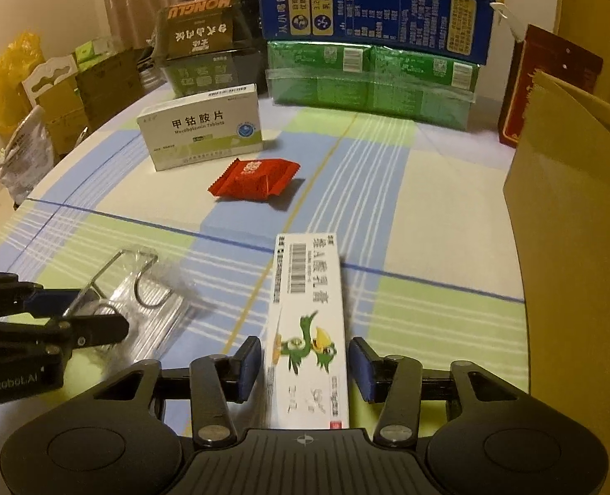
1. Distance from camera to the spot at 232,40 minus distance to the spot at 514,274: what is it (meters)?
0.155
2. Distance, the single long ointment box at 308,318 to the spot at 232,40 (meters)?
0.394
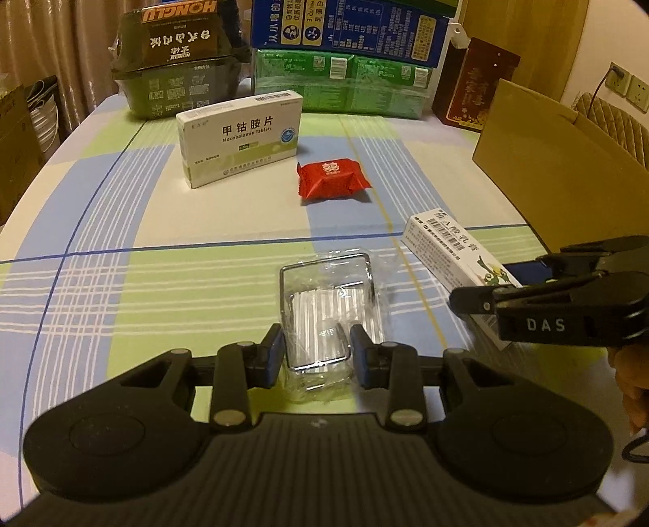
3. Distance from camera to the spot at 440,148 minus distance to the spot at 94,270: what is it (meters)?
0.190
4. Distance, the spot at 530,463 to the red snack packet at 333,178 (meters)?
0.249
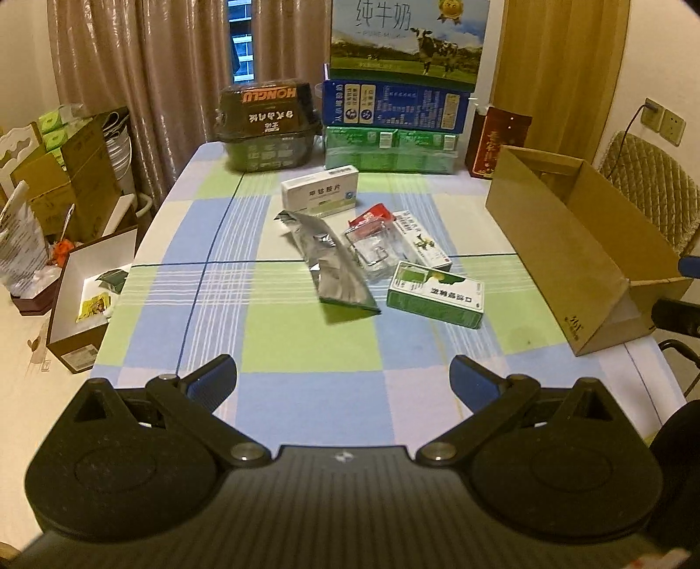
5. Distance, the silver foil pouch at 337,267 to the spot at 341,95 (meters)?
0.347
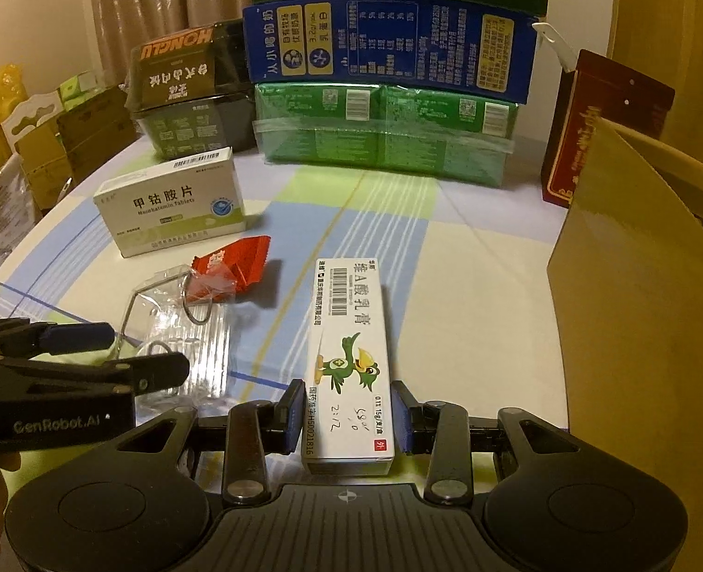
6. Distance, the spot at 579,168 to the tan cardboard box at 636,281 (meters)?
0.219
